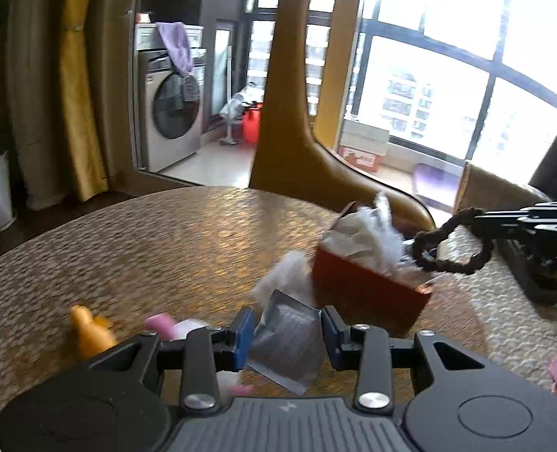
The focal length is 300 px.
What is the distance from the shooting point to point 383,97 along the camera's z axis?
220.9 centimetres

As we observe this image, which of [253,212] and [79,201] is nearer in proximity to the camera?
[253,212]

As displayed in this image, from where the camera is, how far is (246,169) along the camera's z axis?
205.7 cm

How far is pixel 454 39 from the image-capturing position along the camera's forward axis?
5.615 feet

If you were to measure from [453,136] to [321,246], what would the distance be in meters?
2.369

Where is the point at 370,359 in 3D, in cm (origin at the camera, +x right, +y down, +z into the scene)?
(2.5, 3.7, 7.3)

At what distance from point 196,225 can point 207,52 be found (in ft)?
6.436

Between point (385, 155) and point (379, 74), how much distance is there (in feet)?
2.292

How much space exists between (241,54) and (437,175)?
2.026 metres

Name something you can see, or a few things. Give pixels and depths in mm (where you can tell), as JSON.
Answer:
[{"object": "grey foil packet", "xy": [291, 346]}, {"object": "table", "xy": [151, 249], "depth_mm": 458}, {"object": "red box", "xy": [366, 296], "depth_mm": 397}, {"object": "yellow duck toy", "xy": [92, 331], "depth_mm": 278}]

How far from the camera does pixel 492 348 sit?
0.395 metres

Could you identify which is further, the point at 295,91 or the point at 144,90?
the point at 144,90

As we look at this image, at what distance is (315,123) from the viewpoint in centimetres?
104.1

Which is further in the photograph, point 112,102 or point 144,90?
point 144,90

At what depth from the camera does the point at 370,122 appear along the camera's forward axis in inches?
85.76

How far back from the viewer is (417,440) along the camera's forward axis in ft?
0.128

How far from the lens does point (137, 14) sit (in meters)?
1.077

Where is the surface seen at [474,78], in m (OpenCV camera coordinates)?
(1.572, -1.230, 1.807)
